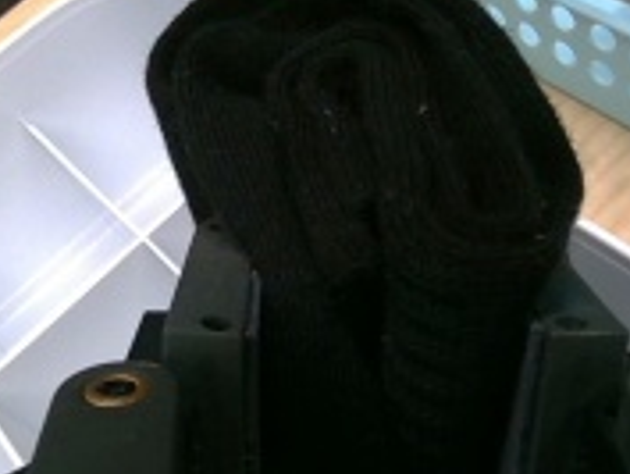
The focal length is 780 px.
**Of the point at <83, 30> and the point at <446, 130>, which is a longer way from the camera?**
The point at <83, 30>

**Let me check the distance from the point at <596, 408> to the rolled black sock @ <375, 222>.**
Around 3.1 centimeters

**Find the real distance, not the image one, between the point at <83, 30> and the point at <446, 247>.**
Around 20.2 centimeters

